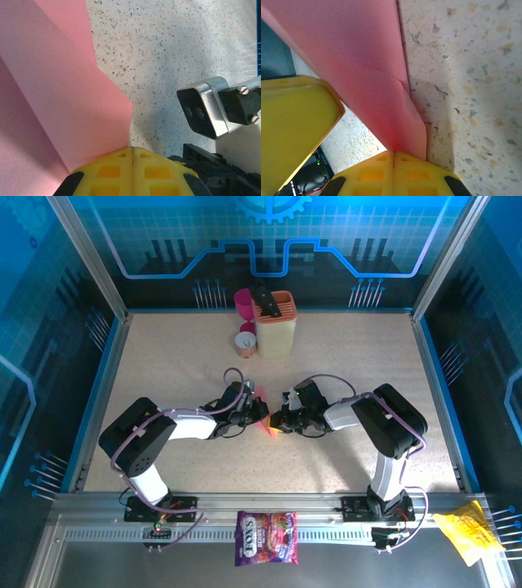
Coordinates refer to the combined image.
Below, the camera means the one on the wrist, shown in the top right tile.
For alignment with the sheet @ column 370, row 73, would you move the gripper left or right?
Left.

